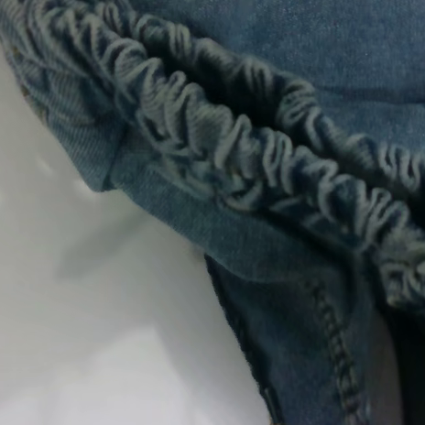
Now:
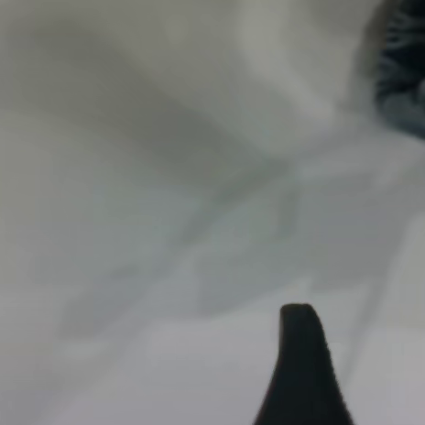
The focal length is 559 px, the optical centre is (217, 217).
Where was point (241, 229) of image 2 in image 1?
out of view
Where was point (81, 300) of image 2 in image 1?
out of view
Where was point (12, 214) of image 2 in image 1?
out of view
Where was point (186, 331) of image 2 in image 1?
out of view
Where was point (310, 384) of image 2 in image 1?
on the gripper
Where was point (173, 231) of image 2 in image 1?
out of view
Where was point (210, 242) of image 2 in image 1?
out of view
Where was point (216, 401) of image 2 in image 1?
out of view
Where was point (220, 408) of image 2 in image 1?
out of view
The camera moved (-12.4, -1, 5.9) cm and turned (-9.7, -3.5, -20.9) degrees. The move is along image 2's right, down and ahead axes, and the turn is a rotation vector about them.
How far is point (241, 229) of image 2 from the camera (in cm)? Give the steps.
Same point in image 1: out of view, so can't triangulate
Depth ≈ 13.3 cm
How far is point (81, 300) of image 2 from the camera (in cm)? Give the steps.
Same point in image 1: out of view, so can't triangulate
Depth ≈ 13.2 cm
